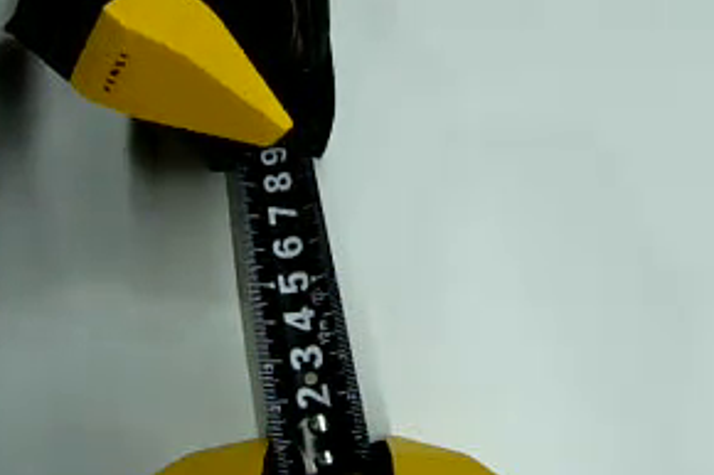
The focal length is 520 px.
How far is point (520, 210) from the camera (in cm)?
15.3
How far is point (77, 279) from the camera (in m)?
0.152
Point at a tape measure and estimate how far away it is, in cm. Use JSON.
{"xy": [304, 367], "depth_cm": 11.3}
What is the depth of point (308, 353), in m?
0.114
